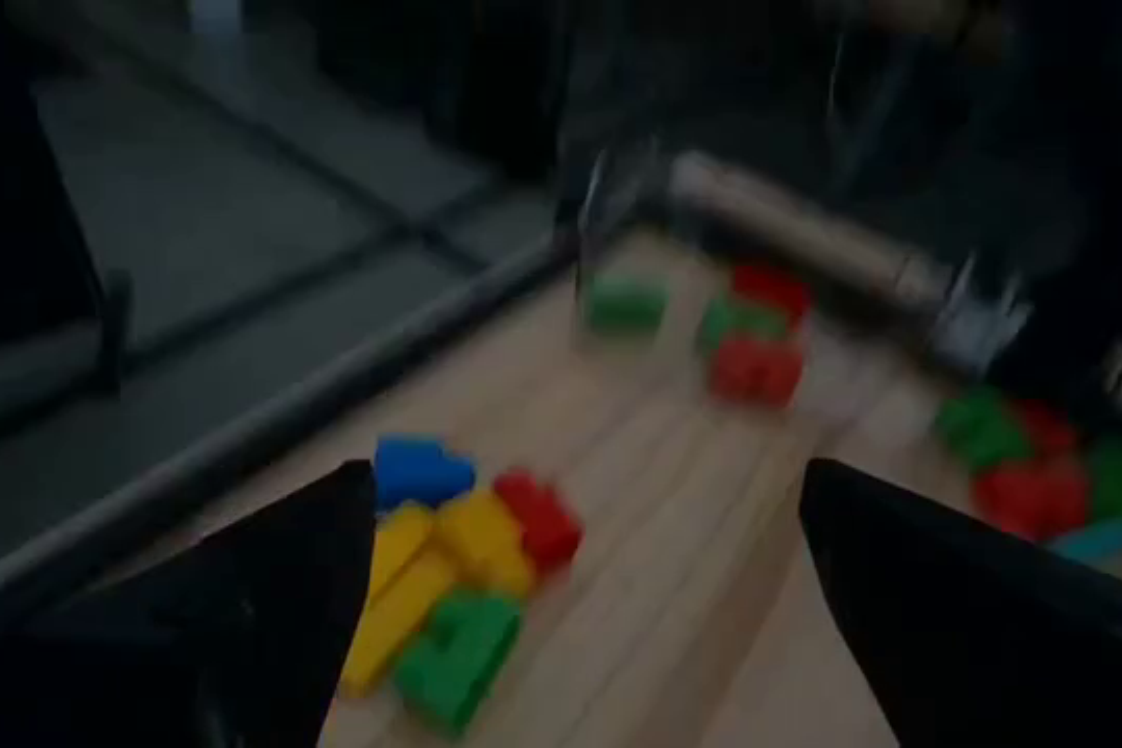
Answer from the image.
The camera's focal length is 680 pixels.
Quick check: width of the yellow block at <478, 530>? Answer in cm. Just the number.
3.7
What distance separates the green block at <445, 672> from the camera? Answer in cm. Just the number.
30.1
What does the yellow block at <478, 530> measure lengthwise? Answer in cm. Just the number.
6.3
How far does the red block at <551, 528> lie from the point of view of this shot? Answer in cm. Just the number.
36.2
